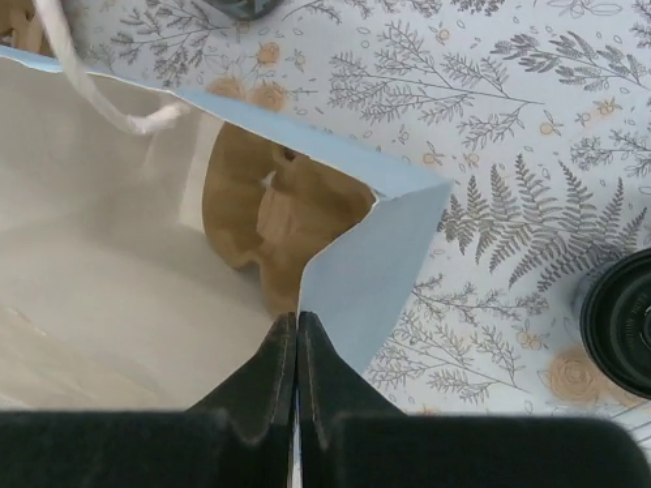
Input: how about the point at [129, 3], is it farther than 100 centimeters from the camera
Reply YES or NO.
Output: NO
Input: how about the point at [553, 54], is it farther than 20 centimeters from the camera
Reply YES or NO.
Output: YES
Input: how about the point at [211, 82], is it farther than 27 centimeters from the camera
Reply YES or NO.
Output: YES
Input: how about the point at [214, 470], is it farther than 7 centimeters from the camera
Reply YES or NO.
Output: NO
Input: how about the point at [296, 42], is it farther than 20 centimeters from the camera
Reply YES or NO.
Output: YES
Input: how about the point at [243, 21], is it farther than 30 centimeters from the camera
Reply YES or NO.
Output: YES
